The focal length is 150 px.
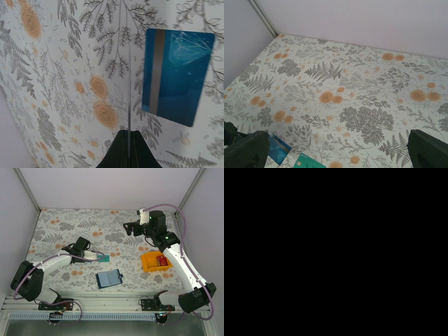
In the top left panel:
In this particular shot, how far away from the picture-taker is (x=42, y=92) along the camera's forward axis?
300 mm

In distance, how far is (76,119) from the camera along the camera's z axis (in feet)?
0.852

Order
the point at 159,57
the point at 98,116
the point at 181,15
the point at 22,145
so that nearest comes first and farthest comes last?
the point at 181,15, the point at 159,57, the point at 98,116, the point at 22,145

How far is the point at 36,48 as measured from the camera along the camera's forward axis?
249mm

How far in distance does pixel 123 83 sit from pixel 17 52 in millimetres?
234

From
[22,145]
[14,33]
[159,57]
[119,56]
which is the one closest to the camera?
[159,57]

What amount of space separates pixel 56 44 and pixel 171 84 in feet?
0.530

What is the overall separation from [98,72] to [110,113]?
5.8 centimetres

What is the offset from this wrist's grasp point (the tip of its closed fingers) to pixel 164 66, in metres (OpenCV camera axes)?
(0.034, -0.050, 0.035)

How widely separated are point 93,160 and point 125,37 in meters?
0.236

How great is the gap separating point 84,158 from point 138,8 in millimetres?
287

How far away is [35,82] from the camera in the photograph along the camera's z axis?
11.87 inches

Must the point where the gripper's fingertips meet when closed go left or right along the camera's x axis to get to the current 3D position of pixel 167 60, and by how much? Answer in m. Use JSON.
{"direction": "right", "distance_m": 0.036}

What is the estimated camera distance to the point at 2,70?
1.255 ft

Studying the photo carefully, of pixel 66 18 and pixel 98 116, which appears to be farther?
pixel 98 116

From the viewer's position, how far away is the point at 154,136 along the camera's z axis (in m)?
0.169

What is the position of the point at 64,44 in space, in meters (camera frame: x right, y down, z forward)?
(-0.060, -0.051, 0.203)

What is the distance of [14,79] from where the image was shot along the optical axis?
35.9 centimetres

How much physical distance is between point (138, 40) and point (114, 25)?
0.028m

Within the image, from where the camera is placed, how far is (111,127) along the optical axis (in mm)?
210

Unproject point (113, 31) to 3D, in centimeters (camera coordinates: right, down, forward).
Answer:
(0.2, -5.2, 14.8)

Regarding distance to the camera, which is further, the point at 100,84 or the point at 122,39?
the point at 100,84

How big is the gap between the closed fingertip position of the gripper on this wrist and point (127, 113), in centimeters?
8.7

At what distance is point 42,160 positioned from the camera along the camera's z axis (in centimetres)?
49.1

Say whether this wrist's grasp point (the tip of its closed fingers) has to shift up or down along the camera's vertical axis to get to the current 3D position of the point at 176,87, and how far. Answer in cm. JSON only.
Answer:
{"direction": "up", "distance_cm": 3.1}

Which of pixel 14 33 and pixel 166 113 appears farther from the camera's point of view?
pixel 14 33

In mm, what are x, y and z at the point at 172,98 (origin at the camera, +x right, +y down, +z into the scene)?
(56, 13, 135)
